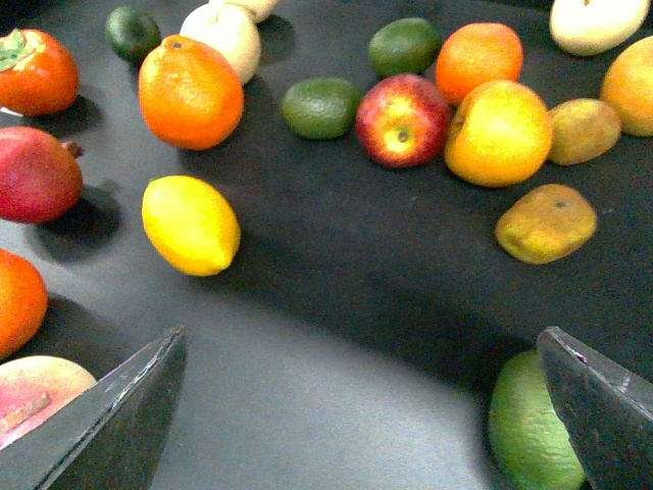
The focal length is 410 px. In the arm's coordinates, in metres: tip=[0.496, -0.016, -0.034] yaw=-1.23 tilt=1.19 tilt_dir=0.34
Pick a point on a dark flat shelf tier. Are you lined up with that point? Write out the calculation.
Dark flat shelf tier: pixel (337, 428)
Spot straight below the gripper: (338, 475)
Error right in the picture ≈ -0.001 m
Error up in the picture ≈ 0.028 m
Picture right, in the arm's axes = (cos(yaw), sin(yaw)) = (cos(-1.23), sin(-1.23)) = (0.334, -0.942)
Picture up, in the arm's axes = (-sin(yaw), cos(yaw)) = (0.942, 0.334)
Move = error right × picture right + error up × picture up = -0.001 × (0.334, -0.942) + 0.028 × (0.942, 0.334) = (0.026, 0.010) m
Goal = tip + move = (0.496, -0.016) + (0.026, 0.010) = (0.522, -0.006) m
Distance to move = √(0.026² + 0.010²) = 0.028 m
Lined up (within 0.02 m)? 0.028 ≥ 0.02, so no
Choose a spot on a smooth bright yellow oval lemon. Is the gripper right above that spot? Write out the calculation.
Smooth bright yellow oval lemon: pixel (191, 224)
Spot straight below the gripper: (338, 475)
Error right in the picture ≈ -0.104 m
Error up in the picture ≈ 0.147 m
Picture right, in the arm's axes = (cos(yaw), sin(yaw)) = (cos(-1.23), sin(-1.23)) = (0.334, -0.942)
Picture up, in the arm's axes = (-sin(yaw), cos(yaw)) = (0.942, 0.334)
Move = error right × picture right + error up × picture up = -0.104 × (0.334, -0.942) + 0.147 × (0.942, 0.334) = (0.104, 0.147) m
Goal = tip + move = (0.496, -0.016) + (0.104, 0.147) = (0.600, 0.131) m
Distance to move = √(0.104² + 0.147²) = 0.180 m
Lined up (within 0.02 m)? 0.180 ≥ 0.02, so no
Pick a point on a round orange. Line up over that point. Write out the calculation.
Round orange: pixel (191, 90)
Spot straight below the gripper: (338, 475)
Error right in the picture ≈ -0.123 m
Error up in the picture ≈ 0.272 m
Picture right, in the arm's axes = (cos(yaw), sin(yaw)) = (cos(-1.23), sin(-1.23)) = (0.334, -0.942)
Picture up, in the arm's axes = (-sin(yaw), cos(yaw)) = (0.942, 0.334)
Move = error right × picture right + error up × picture up = -0.123 × (0.334, -0.942) + 0.272 × (0.942, 0.334) = (0.215, 0.207) m
Goal = tip + move = (0.496, -0.016) + (0.215, 0.207) = (0.711, 0.191) m
Distance to move = √(0.215² + 0.207²) = 0.298 m
Lined up before the move (within 0.02 m)? 0.298 ≥ 0.02, so no
